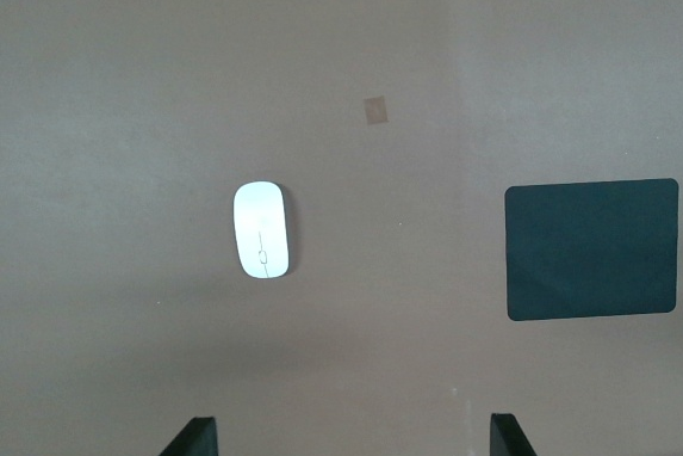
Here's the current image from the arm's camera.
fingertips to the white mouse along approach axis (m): 0.375
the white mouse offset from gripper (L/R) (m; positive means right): -0.136
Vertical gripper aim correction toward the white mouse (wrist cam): up
